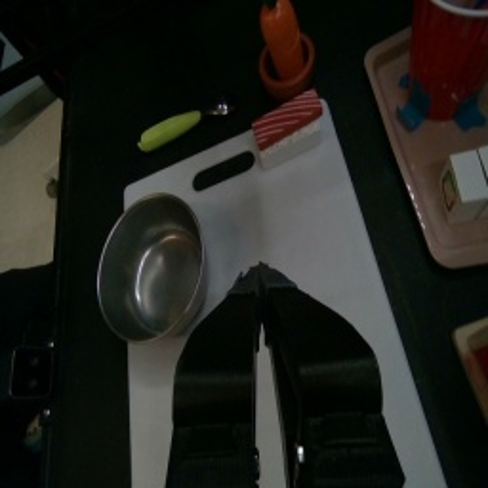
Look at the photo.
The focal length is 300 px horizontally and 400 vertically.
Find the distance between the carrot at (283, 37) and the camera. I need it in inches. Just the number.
12.3
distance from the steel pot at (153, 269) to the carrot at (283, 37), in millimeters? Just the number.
238
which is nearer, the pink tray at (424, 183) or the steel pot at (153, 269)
pink tray
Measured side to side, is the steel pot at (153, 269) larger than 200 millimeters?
no
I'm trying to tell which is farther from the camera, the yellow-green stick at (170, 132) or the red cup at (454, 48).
yellow-green stick
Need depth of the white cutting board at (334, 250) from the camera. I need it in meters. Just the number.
0.302
